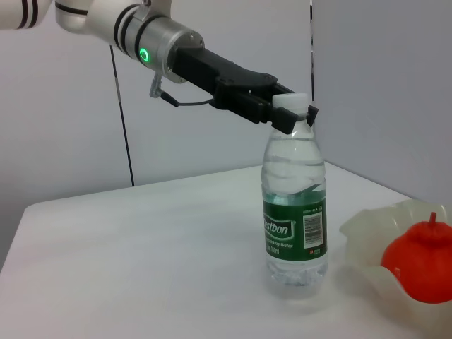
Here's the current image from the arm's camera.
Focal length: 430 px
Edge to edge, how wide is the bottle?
Approximately 6.1 cm.
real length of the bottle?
Approximately 19.0 cm.
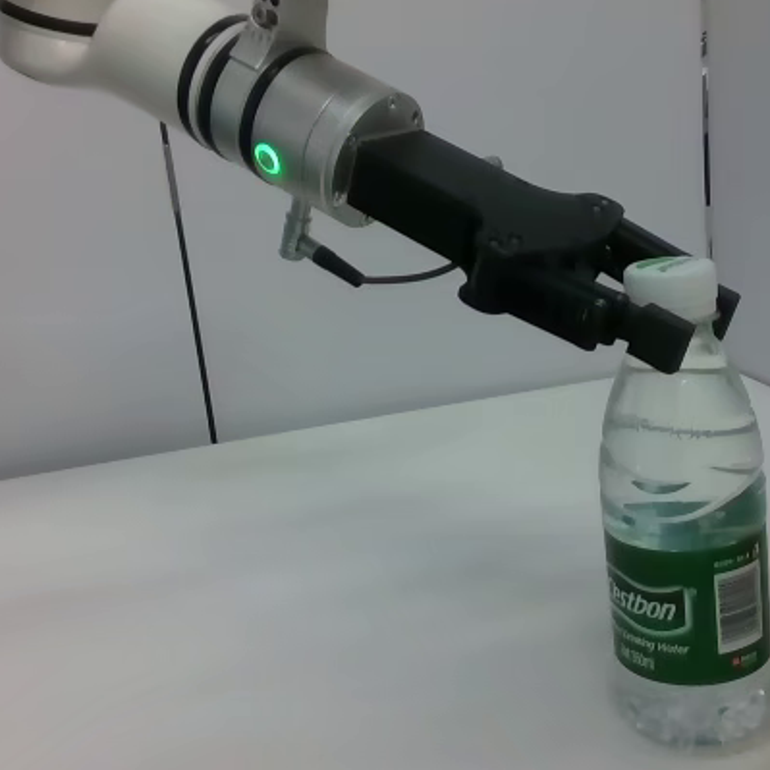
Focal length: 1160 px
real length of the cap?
Approximately 3.1 cm.
